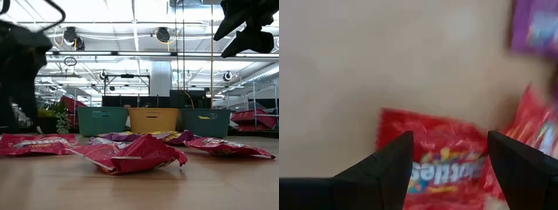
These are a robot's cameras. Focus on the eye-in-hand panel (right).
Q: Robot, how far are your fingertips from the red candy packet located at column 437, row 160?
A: Distance is 2.0 cm.
